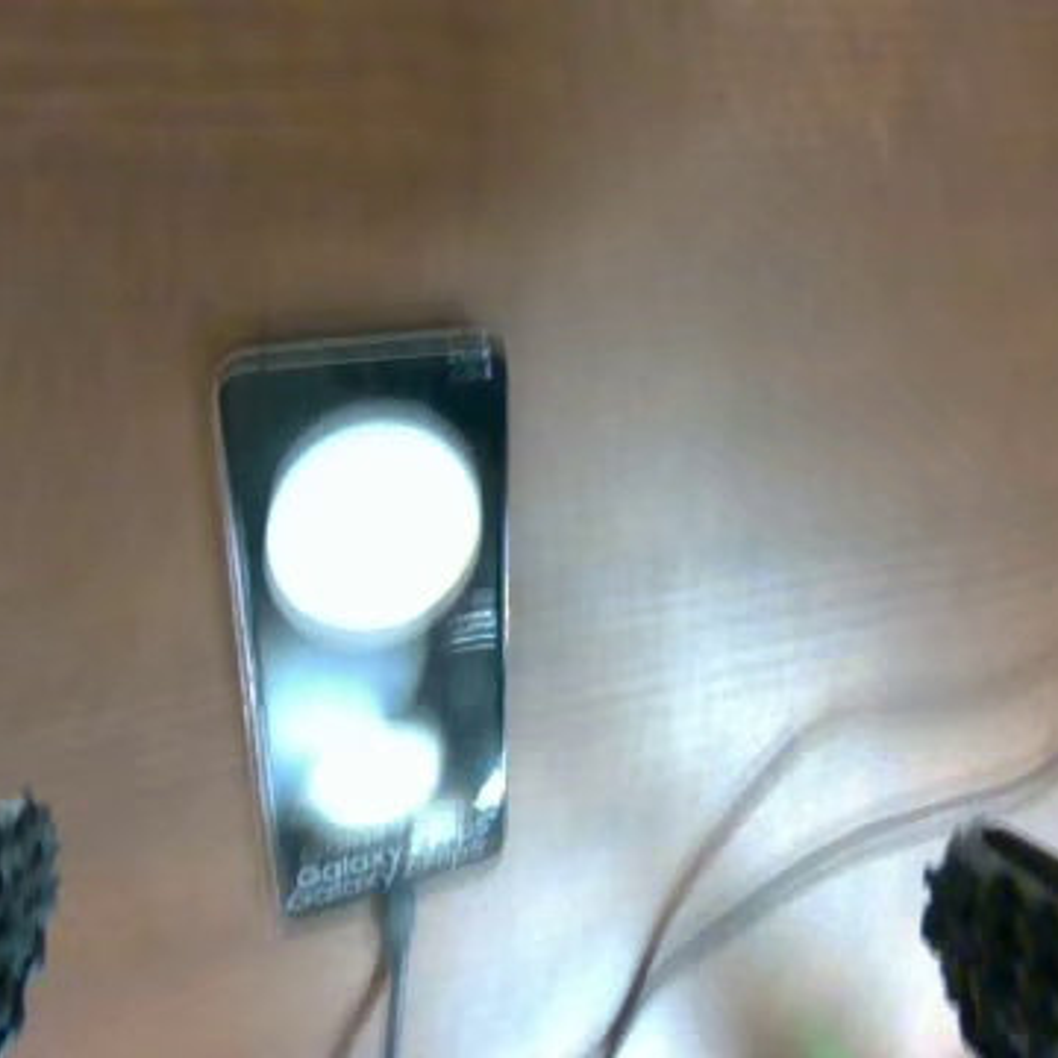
the phone grip opening:
0.072 m.
